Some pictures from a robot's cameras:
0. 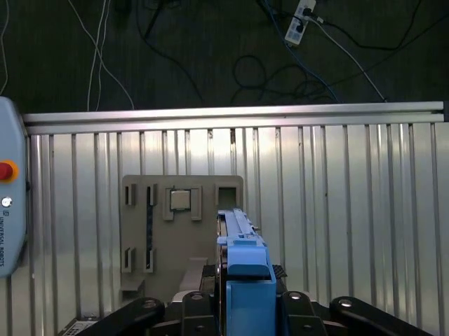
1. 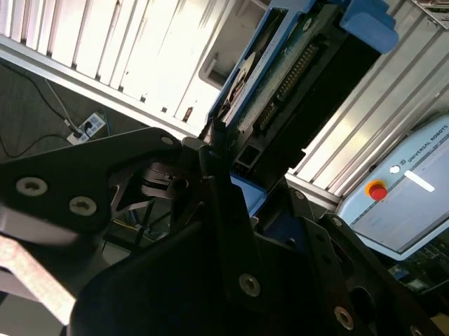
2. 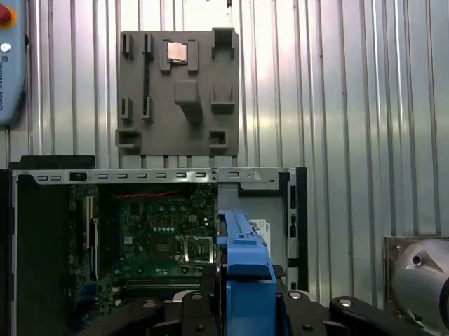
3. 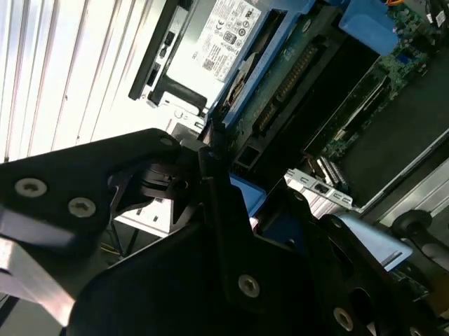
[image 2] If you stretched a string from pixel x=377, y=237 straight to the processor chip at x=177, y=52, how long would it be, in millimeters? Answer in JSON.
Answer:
{"result_mm": 478}
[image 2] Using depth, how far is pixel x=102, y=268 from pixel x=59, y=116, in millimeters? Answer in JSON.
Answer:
{"result_mm": 279}
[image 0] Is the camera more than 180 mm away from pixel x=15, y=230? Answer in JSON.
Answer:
{"result": true}
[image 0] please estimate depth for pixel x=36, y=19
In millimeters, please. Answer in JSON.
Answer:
{"result_mm": 1338}
